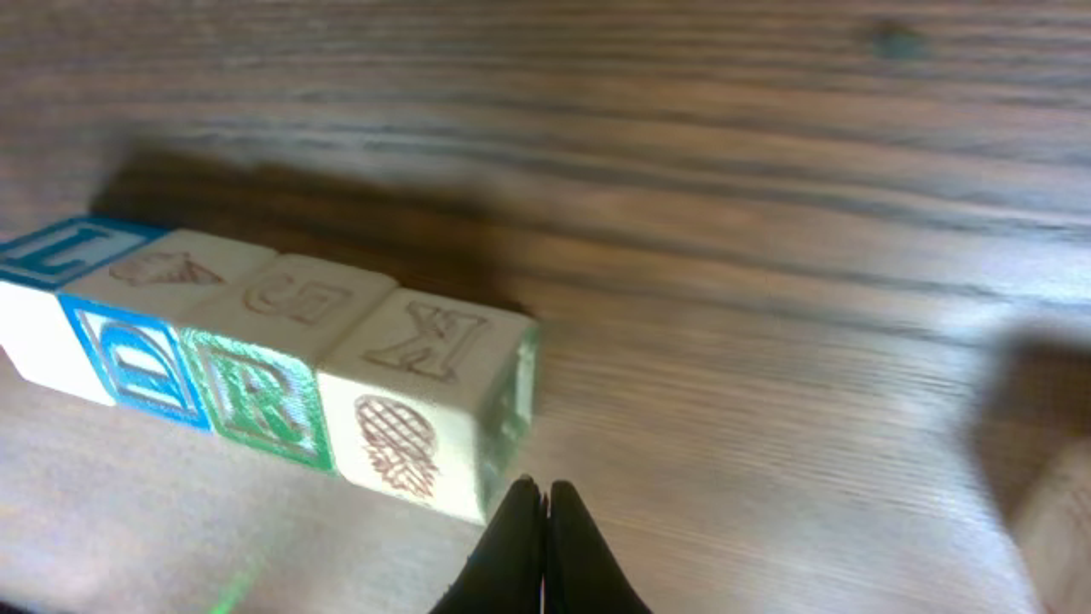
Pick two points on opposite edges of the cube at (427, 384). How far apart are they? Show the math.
Real size ≈ 3.8 cm
Endpoints: (392, 493), (455, 300)
Apparent size = √((455 - 392)² + (493 - 300)²) = 203 px
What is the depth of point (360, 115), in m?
0.102
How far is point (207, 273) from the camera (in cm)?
11.4
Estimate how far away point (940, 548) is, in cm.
11.1
